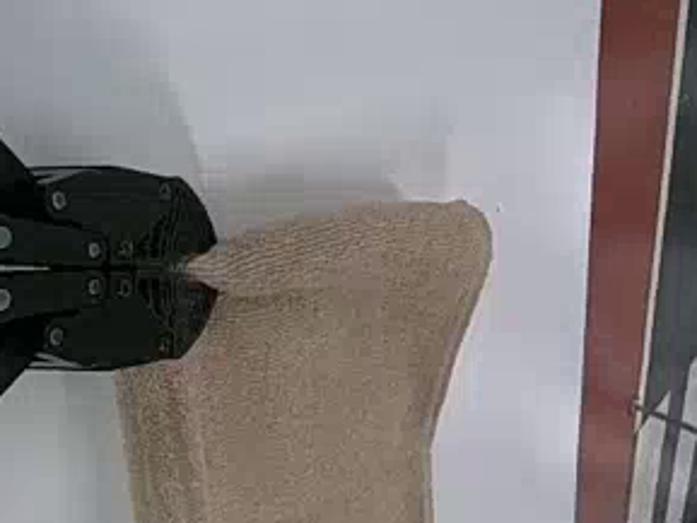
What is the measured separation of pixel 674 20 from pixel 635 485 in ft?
10.159

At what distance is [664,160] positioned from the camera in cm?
260.4

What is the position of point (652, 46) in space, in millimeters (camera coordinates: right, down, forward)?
(1355, -960, 2220)

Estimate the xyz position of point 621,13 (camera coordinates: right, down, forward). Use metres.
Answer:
(1.075, -0.982, 1.974)

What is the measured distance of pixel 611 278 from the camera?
2489 millimetres

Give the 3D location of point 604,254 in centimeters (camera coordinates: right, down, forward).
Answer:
(120.6, -3.5, 236.7)

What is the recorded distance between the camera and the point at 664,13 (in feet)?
7.304

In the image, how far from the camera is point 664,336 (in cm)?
327.3

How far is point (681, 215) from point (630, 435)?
4.806 ft

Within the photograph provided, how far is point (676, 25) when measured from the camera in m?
2.331

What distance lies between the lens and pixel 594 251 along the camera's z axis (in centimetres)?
228.2

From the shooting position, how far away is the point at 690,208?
10.062 ft

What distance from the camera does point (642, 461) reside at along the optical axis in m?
3.577

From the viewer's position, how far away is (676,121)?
2.596 meters
